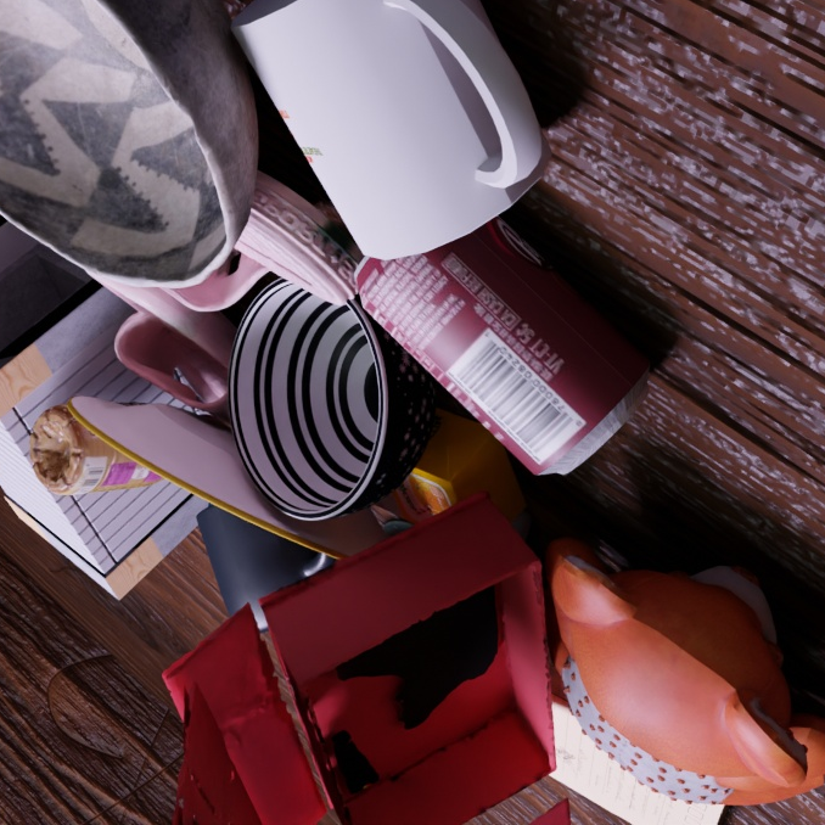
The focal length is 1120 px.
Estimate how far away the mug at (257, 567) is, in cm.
79.1
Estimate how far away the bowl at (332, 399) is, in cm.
56.1
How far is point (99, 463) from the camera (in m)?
0.748
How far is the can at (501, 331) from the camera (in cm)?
44.2
